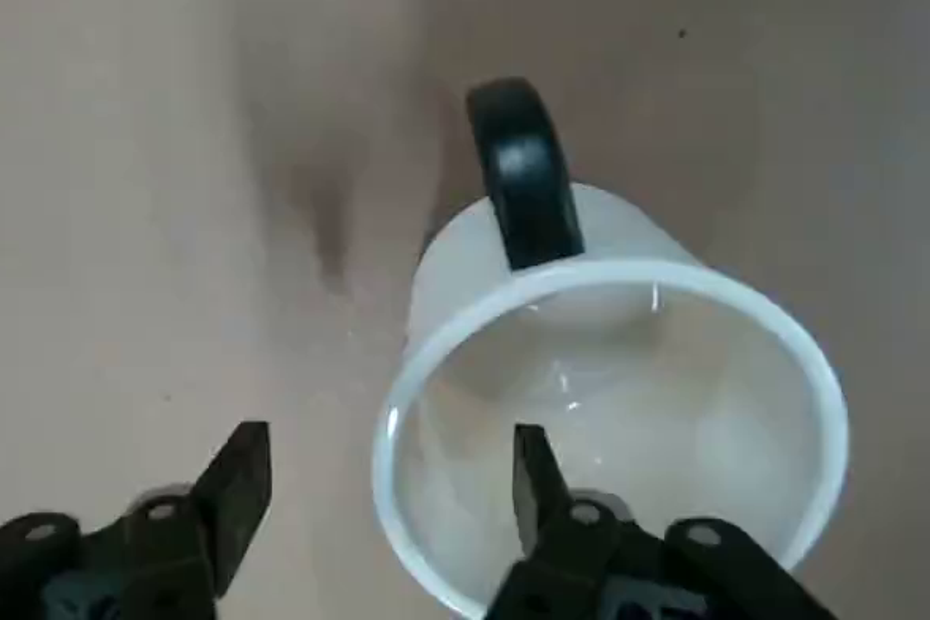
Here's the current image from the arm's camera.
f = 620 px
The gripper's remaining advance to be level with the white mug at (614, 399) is 55 mm.
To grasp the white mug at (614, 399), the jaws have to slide right.
